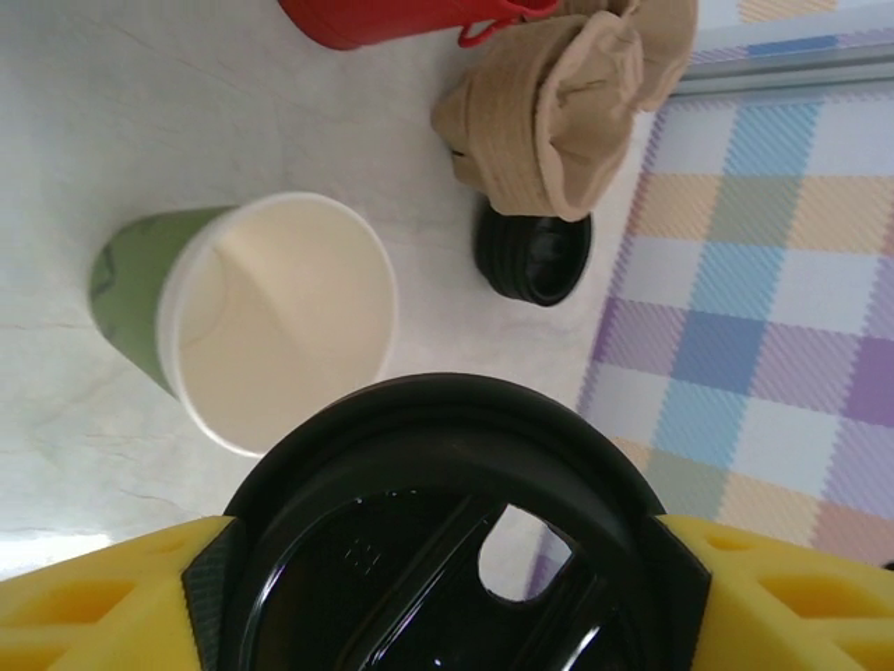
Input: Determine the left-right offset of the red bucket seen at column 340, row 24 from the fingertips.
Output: 0.049 metres to the left.
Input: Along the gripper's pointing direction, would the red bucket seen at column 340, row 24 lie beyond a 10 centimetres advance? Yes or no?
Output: Yes.
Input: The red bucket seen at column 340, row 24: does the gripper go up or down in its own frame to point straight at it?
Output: Up.
